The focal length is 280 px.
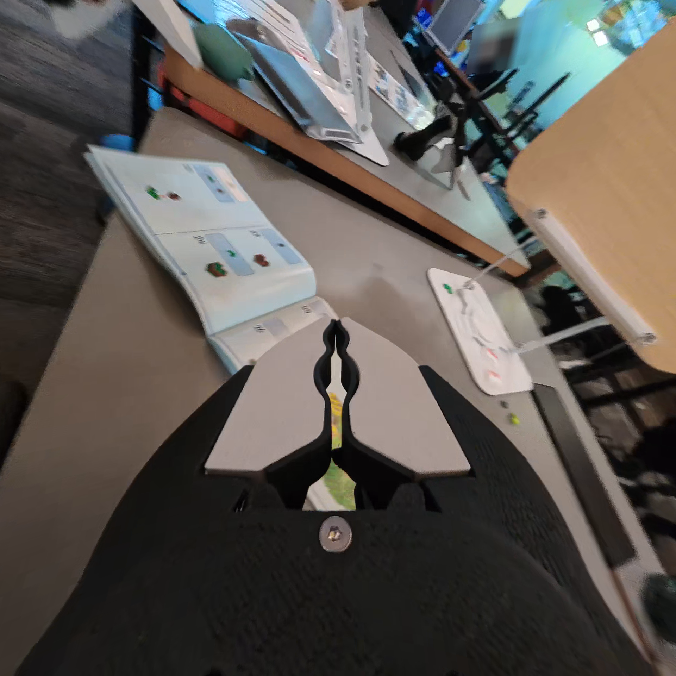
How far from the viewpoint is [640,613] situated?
35.1 cm

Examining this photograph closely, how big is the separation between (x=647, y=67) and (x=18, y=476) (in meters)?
0.61

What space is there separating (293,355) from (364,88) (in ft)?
1.48

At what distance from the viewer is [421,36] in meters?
2.42

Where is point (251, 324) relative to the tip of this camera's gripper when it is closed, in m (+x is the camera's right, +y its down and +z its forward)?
(-0.075, -0.003, 0.103)

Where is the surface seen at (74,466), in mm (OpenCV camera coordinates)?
(-142, 69, 153)

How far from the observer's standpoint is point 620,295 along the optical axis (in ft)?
1.14

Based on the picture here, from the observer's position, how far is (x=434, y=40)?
2.13m

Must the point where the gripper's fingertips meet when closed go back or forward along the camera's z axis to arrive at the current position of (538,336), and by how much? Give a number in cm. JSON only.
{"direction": "forward", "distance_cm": 47.5}

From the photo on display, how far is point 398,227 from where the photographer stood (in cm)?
49.7

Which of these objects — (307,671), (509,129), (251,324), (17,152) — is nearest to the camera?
(307,671)

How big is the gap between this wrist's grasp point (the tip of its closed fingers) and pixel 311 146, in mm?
346

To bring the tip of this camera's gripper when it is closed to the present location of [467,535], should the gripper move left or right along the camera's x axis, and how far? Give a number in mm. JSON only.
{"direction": "right", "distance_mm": 23}

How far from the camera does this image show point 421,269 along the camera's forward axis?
1.543ft

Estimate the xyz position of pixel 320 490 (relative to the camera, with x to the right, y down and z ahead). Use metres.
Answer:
(-0.013, 0.115, 0.215)

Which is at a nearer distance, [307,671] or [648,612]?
[307,671]

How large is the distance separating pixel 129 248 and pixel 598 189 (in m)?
0.49

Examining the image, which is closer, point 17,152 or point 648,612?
point 648,612

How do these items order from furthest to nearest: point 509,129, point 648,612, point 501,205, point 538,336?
point 501,205, point 509,129, point 538,336, point 648,612

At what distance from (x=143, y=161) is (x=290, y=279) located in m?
0.17

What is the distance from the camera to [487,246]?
1.909 feet

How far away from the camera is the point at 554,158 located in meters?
0.34

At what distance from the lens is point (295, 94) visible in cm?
36.6

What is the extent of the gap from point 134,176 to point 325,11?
90.7cm

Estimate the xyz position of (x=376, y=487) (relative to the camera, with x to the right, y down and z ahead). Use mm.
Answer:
(10, 38, 72)

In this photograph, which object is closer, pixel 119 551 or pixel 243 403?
pixel 119 551

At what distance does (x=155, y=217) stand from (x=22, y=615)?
258 millimetres
